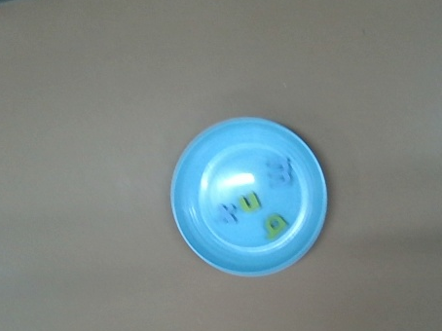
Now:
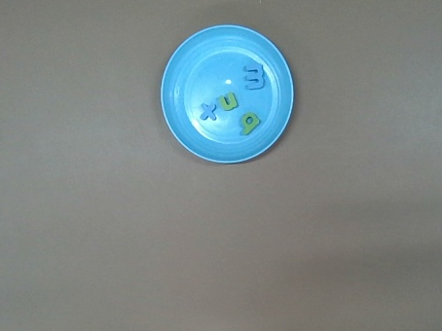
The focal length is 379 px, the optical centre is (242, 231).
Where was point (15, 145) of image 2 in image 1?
[26, 248]
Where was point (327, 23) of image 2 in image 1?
[369, 107]
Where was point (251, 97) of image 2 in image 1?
[276, 197]
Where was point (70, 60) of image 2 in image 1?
[78, 160]
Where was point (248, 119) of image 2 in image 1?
[274, 223]
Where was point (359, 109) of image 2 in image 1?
[412, 208]
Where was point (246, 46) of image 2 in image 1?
[269, 140]
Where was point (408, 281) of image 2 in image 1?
out of view
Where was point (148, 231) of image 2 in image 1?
out of view
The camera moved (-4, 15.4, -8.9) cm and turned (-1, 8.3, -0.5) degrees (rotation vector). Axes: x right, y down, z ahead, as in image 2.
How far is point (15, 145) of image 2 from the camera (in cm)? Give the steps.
In image 1: (26, 248)
Lens distortion: small
Corrected for the turn = (26, 248) rotated by (1, -8.3, 0.5) degrees = (-54, 240)
Parallax in y = 240 - 145 = 95 px
Pixels from centre = 240 - 231 = 9 px
Depth = (focal length * move down - pixels from centre * move ahead) / parallax = (379 * 15.4 - 9 * (-8.9)) / 95 = (5836.6 - (-80.1)) / 95 = 5916.7 / 95 = 62.3 cm
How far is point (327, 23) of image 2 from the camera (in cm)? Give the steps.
In image 1: (369, 107)
Lens distortion: small
Corrected for the turn = (369, 107) rotated by (1, -8.3, 0.5) degrees = (312, 105)
Parallax in y = 105 - 23 = 82 px
Pixels from centre = 105 - 231 = -126 px
Depth = (focal length * move down - pixels from centre * move ahead) / parallax = (379 * 15.4 - (-126) * (-8.9)) / 82 = (5836.6 - 1121.4) / 82 = 4715.2 / 82 = 57.5 cm
